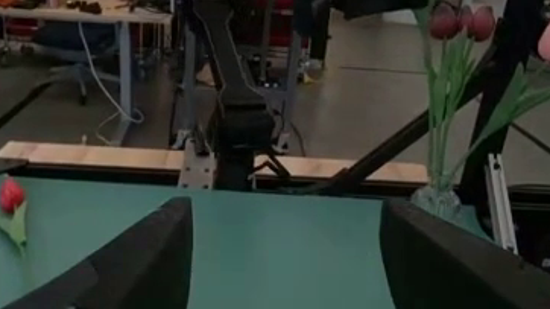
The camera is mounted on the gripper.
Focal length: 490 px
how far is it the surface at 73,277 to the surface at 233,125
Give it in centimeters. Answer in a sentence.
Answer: Going straight from the surface at 73,277 to the surface at 233,125 covers 61.5 centimetres.
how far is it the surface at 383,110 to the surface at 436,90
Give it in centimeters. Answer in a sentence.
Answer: Going straight from the surface at 383,110 to the surface at 436,90 covers 333.5 centimetres.
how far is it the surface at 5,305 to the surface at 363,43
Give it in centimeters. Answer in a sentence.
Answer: Going straight from the surface at 5,305 to the surface at 363,43 covers 536.0 centimetres.
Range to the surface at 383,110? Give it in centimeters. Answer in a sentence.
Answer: Seen from the camera, the surface at 383,110 lies at a depth of 386.7 centimetres.
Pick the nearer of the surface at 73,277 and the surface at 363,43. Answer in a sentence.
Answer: Weighing the surface at 73,277 against the surface at 363,43 for camera distance, the nearer is the surface at 73,277.
